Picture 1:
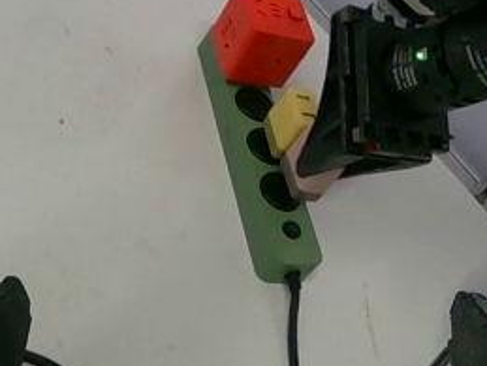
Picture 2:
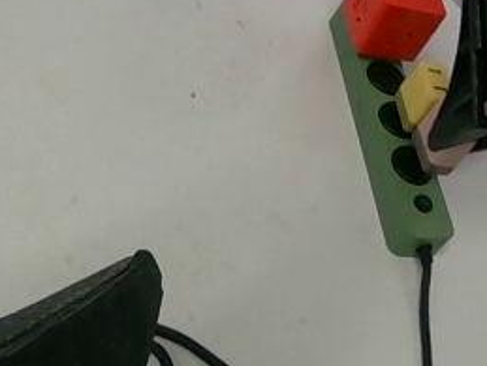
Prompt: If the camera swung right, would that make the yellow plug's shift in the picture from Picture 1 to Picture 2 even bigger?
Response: No.

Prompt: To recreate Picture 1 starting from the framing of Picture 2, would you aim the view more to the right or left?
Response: Right.

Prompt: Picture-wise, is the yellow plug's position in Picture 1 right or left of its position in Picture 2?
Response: Left.

